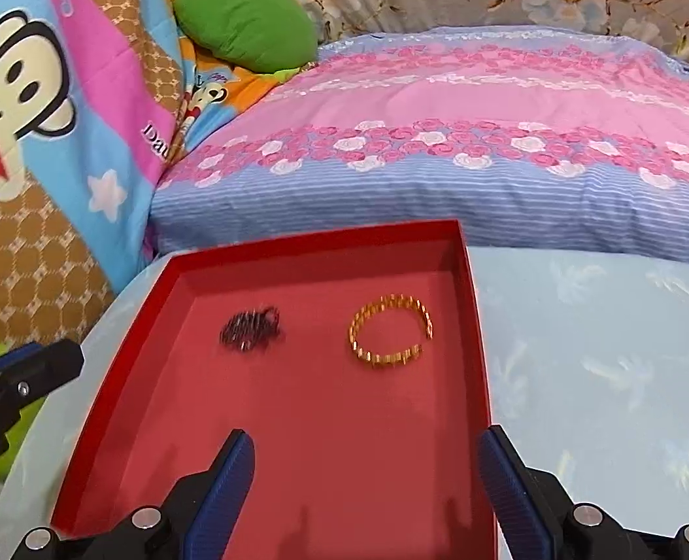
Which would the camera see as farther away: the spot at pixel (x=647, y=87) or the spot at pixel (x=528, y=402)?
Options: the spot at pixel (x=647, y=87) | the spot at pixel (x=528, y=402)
the spot at pixel (x=647, y=87)
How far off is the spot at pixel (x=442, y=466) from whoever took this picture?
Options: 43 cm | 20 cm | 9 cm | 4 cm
20 cm
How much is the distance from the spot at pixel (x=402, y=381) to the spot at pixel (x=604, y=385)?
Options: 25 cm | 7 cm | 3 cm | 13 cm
13 cm
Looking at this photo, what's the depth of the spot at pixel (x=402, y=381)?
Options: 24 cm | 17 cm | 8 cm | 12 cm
24 cm
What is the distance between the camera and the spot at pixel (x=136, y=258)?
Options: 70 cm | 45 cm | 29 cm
45 cm
